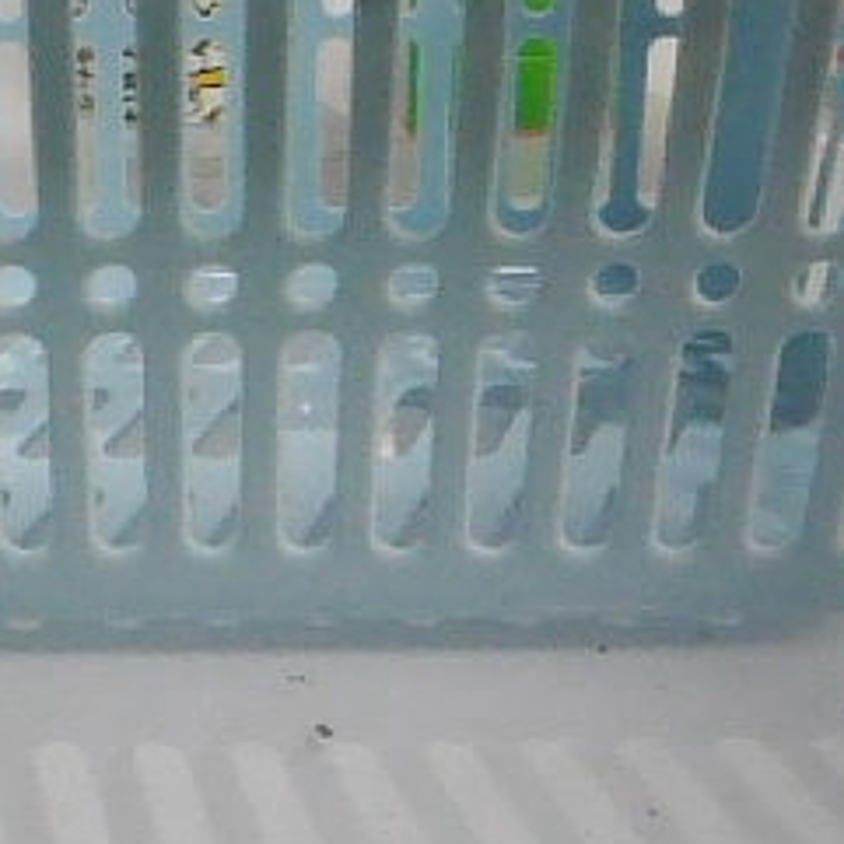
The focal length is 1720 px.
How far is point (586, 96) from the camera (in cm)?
30.6
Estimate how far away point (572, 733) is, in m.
0.345
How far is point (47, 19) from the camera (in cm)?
30.1
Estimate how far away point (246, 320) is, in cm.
32.9
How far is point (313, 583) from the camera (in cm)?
35.6
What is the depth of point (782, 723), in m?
0.347
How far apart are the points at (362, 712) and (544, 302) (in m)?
0.094
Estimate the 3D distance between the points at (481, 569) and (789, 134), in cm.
10.8
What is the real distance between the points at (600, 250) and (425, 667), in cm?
10.3
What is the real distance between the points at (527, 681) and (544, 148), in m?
0.120
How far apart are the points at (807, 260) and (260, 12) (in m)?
0.115
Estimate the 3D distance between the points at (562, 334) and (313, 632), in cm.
9.3
